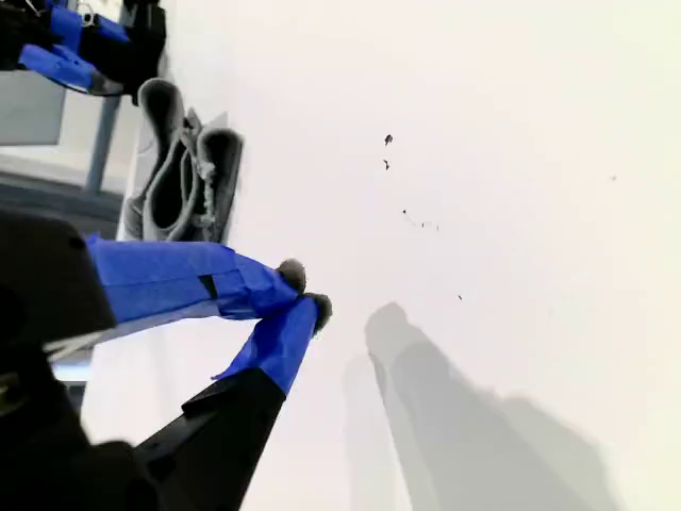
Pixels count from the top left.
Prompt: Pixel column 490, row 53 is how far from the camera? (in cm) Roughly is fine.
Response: 14 centimeters.

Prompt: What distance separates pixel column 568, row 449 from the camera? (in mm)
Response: 105 millimeters.

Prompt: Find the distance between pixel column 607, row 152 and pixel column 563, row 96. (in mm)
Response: 20 millimeters.

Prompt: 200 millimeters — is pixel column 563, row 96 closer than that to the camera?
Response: Yep.

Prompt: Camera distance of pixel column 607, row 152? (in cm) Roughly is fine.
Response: 11 centimeters.

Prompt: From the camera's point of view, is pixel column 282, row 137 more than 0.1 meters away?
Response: Yep.

